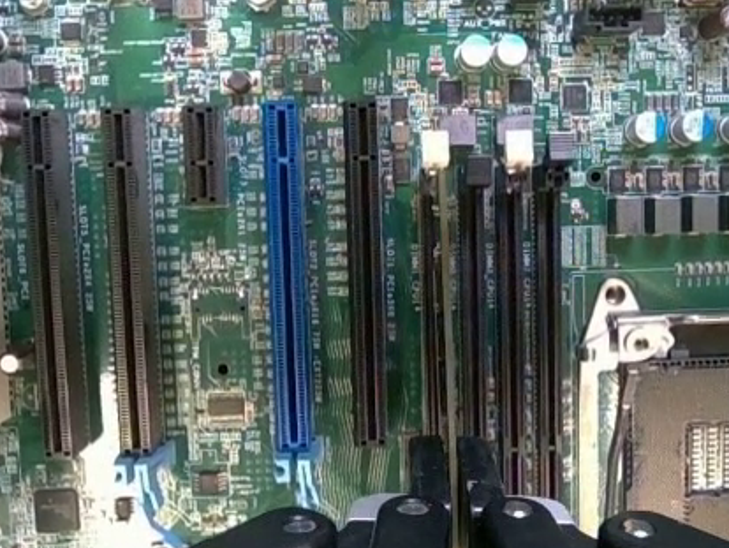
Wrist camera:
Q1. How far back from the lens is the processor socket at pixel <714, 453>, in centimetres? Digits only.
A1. 19.1

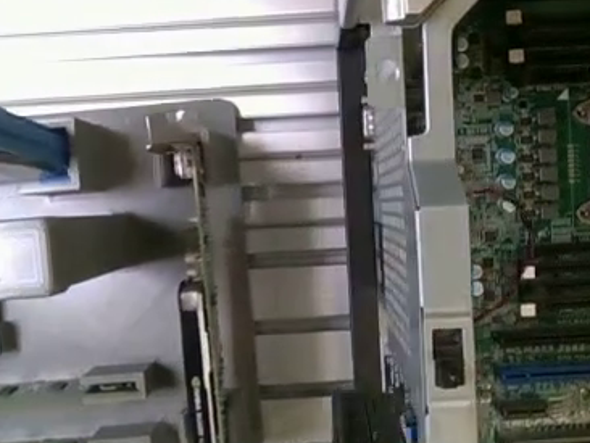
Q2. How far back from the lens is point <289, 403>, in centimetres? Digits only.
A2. 37.8

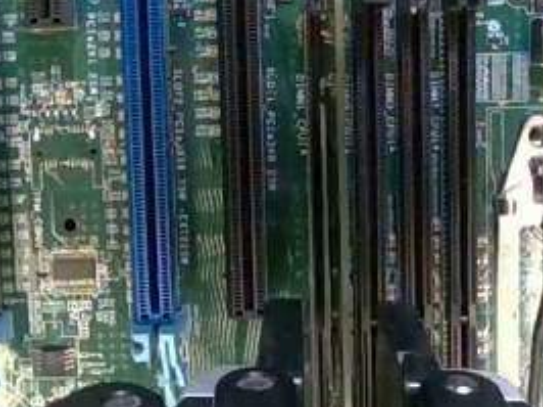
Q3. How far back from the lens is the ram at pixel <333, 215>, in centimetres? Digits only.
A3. 18.5

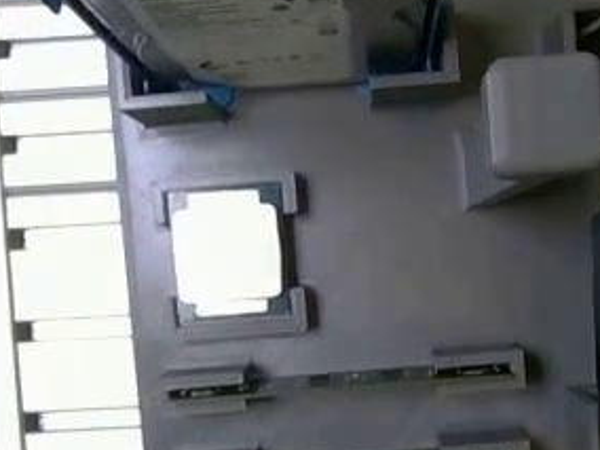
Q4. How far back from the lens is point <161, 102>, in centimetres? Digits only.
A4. 31.7

